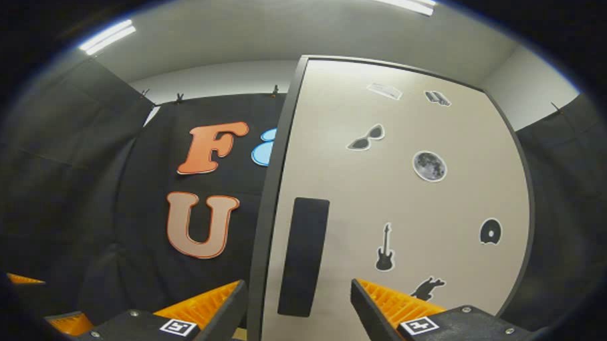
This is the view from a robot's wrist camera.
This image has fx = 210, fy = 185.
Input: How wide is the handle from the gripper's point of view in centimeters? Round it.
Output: 3 cm
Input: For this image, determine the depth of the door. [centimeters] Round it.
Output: 20 cm
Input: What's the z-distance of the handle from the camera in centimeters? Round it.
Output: 18 cm
